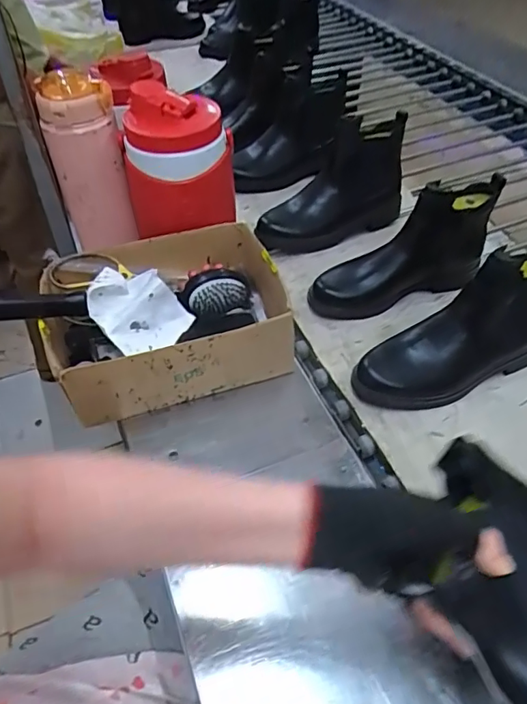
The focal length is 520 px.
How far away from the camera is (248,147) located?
972 millimetres

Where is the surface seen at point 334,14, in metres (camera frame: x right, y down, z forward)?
(0.222, -1.062, 1.642)

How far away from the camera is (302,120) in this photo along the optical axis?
940mm

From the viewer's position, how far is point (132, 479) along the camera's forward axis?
0.331 meters

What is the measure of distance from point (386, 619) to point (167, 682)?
0.204 metres

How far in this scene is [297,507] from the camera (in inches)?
13.33

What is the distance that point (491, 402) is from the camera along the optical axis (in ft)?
2.108

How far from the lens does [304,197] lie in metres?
0.860

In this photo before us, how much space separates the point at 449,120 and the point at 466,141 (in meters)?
0.085

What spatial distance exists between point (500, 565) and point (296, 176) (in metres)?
0.831

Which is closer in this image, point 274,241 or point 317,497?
point 317,497

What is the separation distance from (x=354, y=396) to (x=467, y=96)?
3.169ft

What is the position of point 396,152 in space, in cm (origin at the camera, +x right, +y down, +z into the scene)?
(21.7, -32.7, 85.5)

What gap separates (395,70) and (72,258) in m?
1.104

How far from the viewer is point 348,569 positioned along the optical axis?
13.25 inches

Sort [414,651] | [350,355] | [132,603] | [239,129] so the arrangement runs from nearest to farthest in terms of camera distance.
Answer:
[414,651], [132,603], [350,355], [239,129]

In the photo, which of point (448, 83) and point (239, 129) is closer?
point (239, 129)

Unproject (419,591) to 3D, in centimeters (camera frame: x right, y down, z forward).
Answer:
(9.5, 14.6, 31.8)

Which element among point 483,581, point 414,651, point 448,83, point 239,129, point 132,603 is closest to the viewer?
point 483,581

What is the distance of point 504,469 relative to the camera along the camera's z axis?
383 mm

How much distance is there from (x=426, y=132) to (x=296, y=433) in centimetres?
80.5

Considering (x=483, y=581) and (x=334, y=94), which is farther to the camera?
(x=334, y=94)

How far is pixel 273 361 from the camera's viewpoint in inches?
24.66
